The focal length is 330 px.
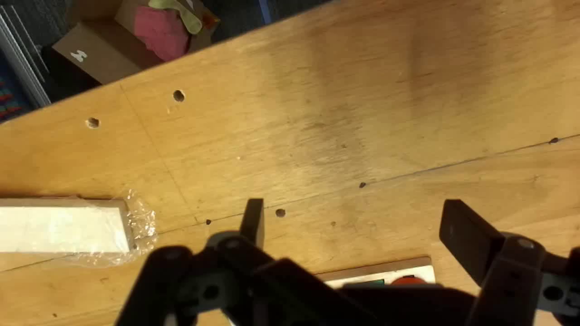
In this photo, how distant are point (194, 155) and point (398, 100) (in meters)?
0.170

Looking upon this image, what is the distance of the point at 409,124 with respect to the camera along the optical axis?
254 mm

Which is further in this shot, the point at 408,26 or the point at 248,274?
the point at 408,26

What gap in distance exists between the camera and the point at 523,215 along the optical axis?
0.930ft

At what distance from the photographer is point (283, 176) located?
28.5cm

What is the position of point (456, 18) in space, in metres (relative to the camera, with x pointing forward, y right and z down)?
(0.218, 0.108, -0.096)

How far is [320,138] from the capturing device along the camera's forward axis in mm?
266

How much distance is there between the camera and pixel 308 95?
0.821 feet

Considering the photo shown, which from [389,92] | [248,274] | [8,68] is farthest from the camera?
[8,68]

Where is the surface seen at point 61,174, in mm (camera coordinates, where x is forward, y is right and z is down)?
(303, -209, 8)

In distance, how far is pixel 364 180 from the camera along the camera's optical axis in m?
0.280

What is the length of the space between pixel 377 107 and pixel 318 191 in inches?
3.43

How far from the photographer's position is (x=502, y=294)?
0.275 feet

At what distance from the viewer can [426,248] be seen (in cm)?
30.8

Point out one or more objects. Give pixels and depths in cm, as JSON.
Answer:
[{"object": "board", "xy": [424, 273], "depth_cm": 30.7}]

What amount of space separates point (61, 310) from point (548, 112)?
1.745ft

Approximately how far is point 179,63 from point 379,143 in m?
0.165

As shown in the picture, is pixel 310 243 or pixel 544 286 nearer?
pixel 544 286
